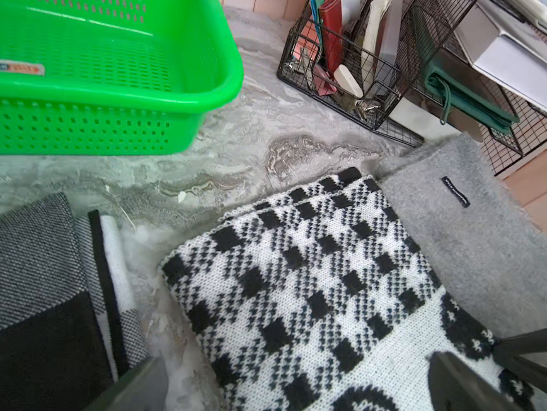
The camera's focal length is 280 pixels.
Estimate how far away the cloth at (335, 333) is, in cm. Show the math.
Real size ~ 19.9 cm
Endpoints: (221, 388), (441, 284)
Apparent size = sqrt((441 - 221)**2 + (388 - 284)**2) = 243 px
Distance from the camera = focal length * real size / apparent size = 280 * 19.9 / 243 = 22.9 cm
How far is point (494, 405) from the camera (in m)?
0.067
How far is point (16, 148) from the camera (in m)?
0.216
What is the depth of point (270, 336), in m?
0.189
